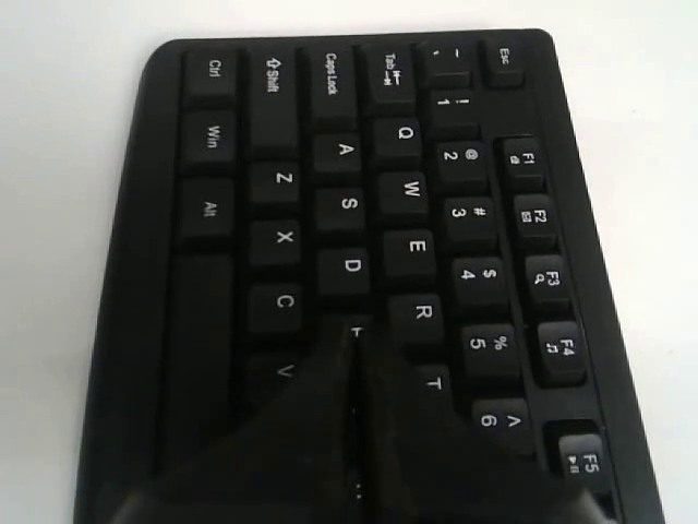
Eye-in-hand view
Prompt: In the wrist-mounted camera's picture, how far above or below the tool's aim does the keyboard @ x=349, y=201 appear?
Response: About 2.9 centimeters up.

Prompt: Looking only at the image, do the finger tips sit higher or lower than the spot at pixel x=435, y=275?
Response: In the image, the finger tips appear lower than the spot at pixel x=435, y=275.

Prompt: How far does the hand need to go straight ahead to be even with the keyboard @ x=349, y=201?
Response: 5.1 centimeters more.

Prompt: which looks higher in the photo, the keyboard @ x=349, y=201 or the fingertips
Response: The keyboard @ x=349, y=201 is higher in the photo.

